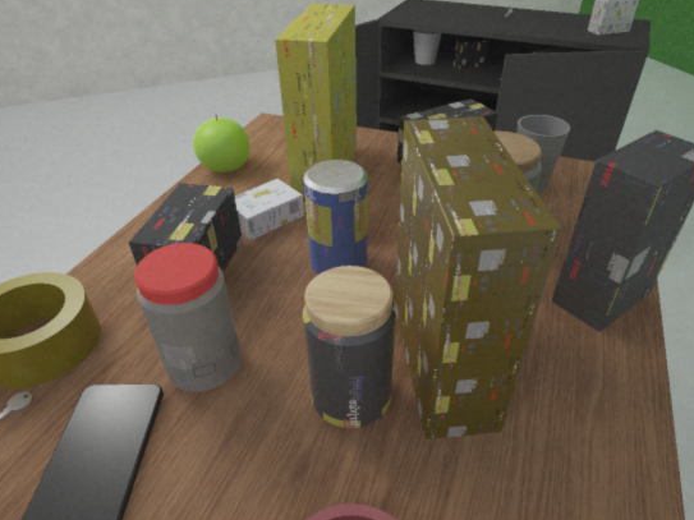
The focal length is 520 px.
the box at pixel x=267, y=208 vs the jar at pixel x=349, y=344 closest - The jar
measured depth of the phone at pixel x=90, y=475 - 40.8 centimeters
depth of pixel x=31, y=382 - 48.5 centimeters
pixel x=300, y=276 camera range - 60.3 centimeters
pixel x=584, y=263 vs pixel x=124, y=248 farther - Pixel x=124, y=248
pixel x=73, y=203 vs pixel x=193, y=351 nearer camera - Pixel x=193, y=351
